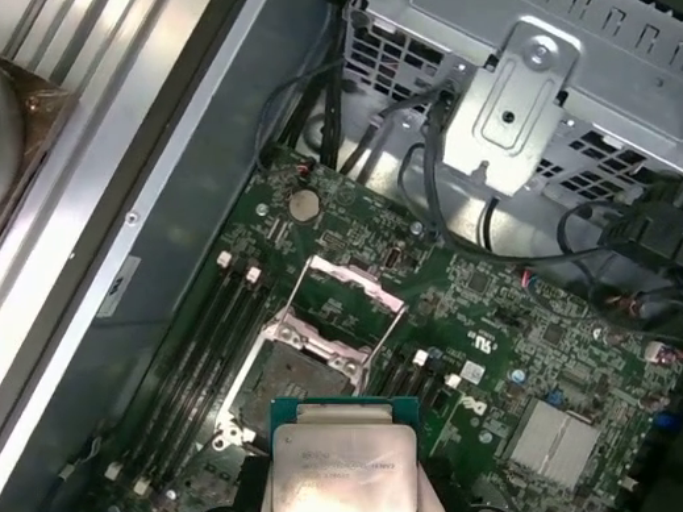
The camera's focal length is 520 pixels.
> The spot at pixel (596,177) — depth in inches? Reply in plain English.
12.6 inches, roughly.
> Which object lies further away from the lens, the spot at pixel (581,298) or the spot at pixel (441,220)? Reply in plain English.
It's the spot at pixel (581,298).
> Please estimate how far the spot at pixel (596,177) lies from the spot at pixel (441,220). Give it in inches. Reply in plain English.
About 3.9 inches, straight-line.
